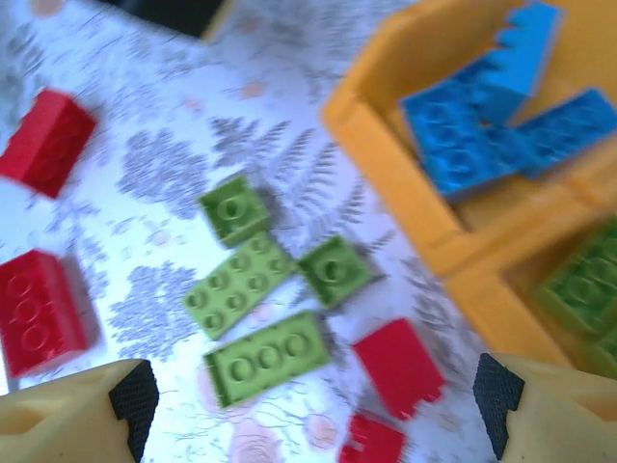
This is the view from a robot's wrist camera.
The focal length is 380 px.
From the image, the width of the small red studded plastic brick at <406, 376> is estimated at three centimetres.
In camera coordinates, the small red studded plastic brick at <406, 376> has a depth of eighteen centimetres.
